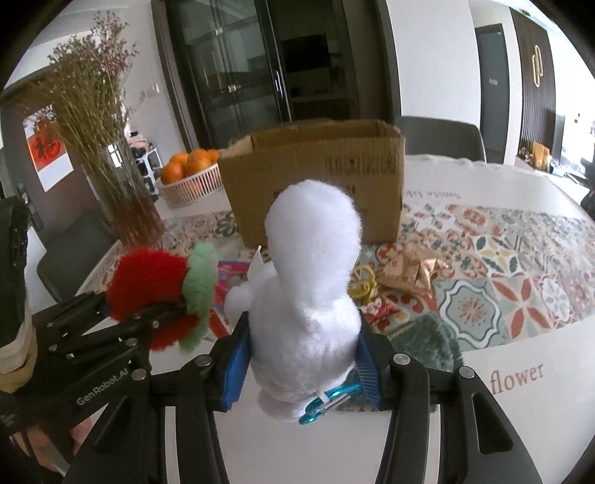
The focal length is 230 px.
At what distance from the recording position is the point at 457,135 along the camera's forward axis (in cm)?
56.6

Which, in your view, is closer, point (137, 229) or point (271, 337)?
point (271, 337)

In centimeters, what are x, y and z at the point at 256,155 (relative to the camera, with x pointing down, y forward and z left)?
(-11.8, 24.6, 5.2)

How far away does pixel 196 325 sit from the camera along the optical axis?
0.491 feet

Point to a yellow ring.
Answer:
(363, 284)

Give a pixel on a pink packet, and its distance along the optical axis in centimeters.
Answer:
(231, 276), 28.7 centimeters

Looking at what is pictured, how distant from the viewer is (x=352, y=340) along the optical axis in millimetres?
94

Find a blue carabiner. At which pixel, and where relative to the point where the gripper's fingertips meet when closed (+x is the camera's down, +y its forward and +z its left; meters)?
(327, 404), offset (0.033, -0.037, -0.011)

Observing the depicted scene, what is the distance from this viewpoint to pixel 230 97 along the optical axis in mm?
1311

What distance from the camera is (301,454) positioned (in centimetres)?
14.3

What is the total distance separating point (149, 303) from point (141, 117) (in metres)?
2.10

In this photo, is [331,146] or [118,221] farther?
[118,221]

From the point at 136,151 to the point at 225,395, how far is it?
1987 millimetres

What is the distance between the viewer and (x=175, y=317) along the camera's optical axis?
0.428 ft

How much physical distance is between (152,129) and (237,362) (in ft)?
6.84

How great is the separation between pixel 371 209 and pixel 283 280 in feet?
0.73

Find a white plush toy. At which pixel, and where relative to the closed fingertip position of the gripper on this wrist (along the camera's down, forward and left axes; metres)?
(308, 282), offset (-0.027, -0.046, -0.002)

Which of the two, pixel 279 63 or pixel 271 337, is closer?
pixel 271 337

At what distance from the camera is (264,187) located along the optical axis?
27.6 centimetres

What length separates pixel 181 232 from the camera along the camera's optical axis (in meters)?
0.45

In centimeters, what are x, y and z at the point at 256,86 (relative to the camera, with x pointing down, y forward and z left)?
(-116.6, 123.4, 30.6)
